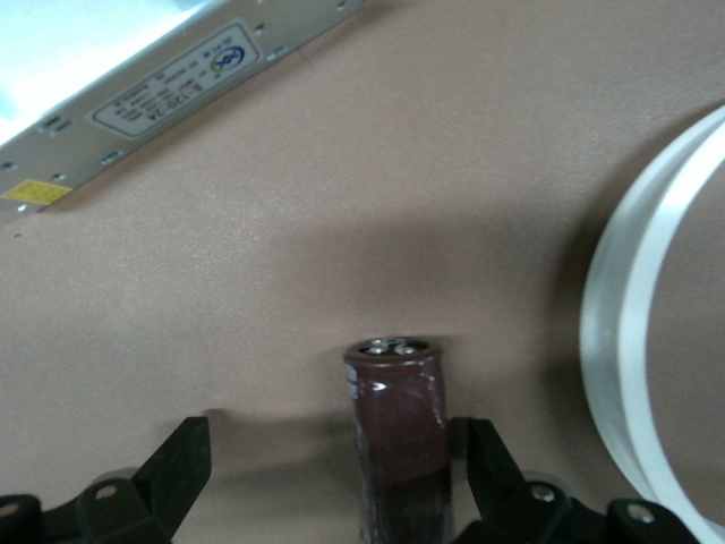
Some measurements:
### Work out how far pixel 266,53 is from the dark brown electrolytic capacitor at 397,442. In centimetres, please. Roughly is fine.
12 cm.

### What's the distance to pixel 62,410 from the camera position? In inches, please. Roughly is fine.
6 in.

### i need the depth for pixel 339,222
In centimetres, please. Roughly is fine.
15 cm.

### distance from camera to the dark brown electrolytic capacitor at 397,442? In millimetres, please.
125 mm.

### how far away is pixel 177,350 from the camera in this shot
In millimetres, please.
150 mm.

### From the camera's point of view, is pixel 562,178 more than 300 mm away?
No.

